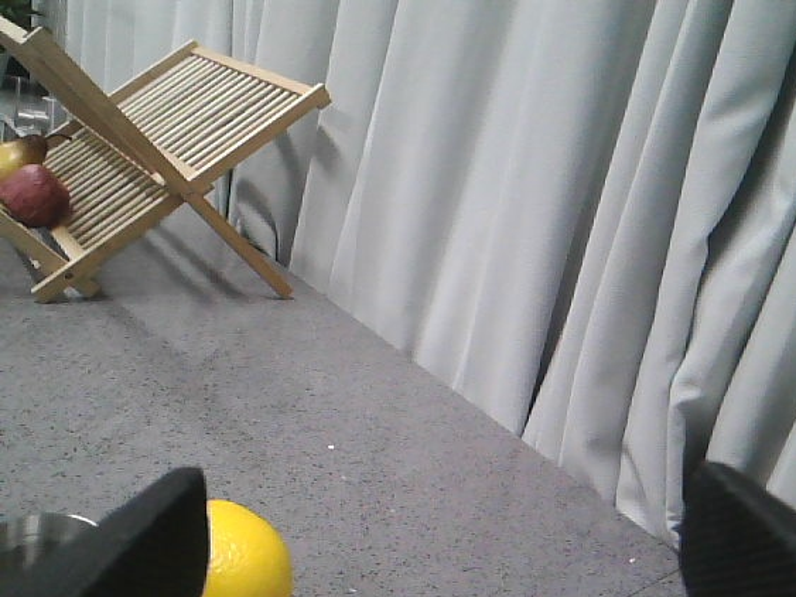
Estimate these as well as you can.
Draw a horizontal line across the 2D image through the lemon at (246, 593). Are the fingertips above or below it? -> The fingertips appear above the lemon at (246, 593) in the 2D image.
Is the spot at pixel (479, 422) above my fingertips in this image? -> Yes.
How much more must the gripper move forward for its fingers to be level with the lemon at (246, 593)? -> Approx. 17.3 cm.
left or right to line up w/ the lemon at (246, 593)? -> Going by the photo, left.
